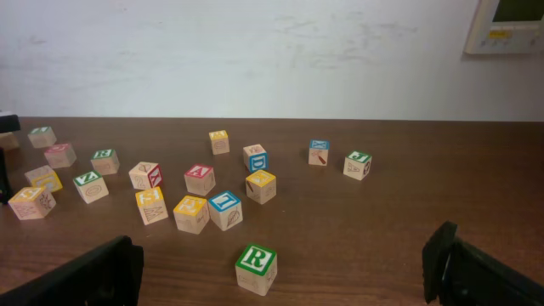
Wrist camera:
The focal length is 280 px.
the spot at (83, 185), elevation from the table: 26 mm.
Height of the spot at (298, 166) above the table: 0 mm.
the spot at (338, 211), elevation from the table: 0 mm.
